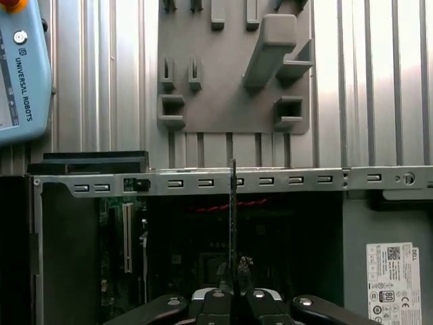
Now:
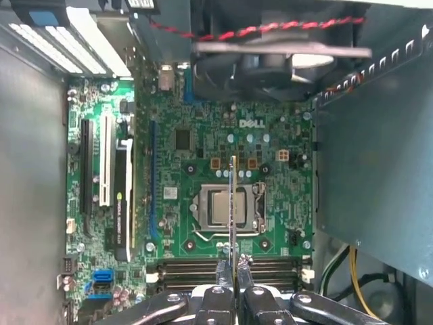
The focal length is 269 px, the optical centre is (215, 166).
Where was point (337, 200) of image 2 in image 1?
[301, 268]
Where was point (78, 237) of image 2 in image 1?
[110, 294]
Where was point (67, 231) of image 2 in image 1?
[102, 290]
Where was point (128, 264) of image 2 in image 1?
hidden
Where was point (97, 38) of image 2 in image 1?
hidden
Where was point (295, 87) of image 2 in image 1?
hidden
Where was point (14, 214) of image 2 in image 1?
[69, 291]
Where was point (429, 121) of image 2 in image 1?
[337, 247]
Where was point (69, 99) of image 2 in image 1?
hidden
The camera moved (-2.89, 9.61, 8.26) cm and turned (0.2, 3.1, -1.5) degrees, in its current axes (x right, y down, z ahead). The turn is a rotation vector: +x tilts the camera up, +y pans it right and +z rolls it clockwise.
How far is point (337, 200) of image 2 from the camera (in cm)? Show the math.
Same point in image 1: (301, 268)
Lens distortion: small
With the camera's turn undone = (301, 268) rotated by (-0.2, -3.1, 1.5) degrees = (283, 269)
Parallax in y = 269 - 200 = 69 px
Pixels from centre = 269 - 166 = 103 px
Depth = (focal length · move down - pixels from centre · move ahead) / parallax = (269 · 9.61 - 103 · 8.26) / 69 = (2585.09 - 850.78) / 69 = 1734.31 / 69 = 25.1 cm
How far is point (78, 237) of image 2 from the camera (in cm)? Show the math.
Same point in image 1: (110, 294)
Lens distortion: small
With the camera's turn undone = (110, 294) rotated by (-0.2, -3.1, 1.5) degrees = (89, 295)
Parallax in y = 295 - 237 = 58 px
Pixels from centre = 295 - 166 = 129 px
Depth = (focal length · move down - pixels from centre · move ahead) / parallax = (269 · 9.61 - 129 · 8.26) / 58 = (2585.09 - 1065.54) / 58 = 1519.55 / 58 = 26.2 cm
